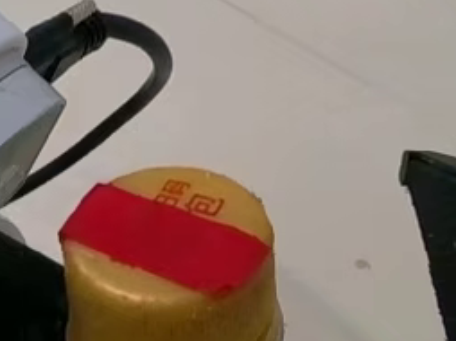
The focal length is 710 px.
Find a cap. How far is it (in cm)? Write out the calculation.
Pixel: (167, 246)
Opposite edges: (68, 296), (274, 280)
Span in the image = sqrt((274 - 68)^2 + (296 - 280)^2) = 207 px
Actual span: about 2.6 cm
Distance from the camera = focal length * actual span / span in the image = 710 * 2.6 / 207 = 8.9 cm
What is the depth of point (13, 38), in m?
0.131
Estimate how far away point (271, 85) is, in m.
0.418
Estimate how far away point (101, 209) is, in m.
0.096
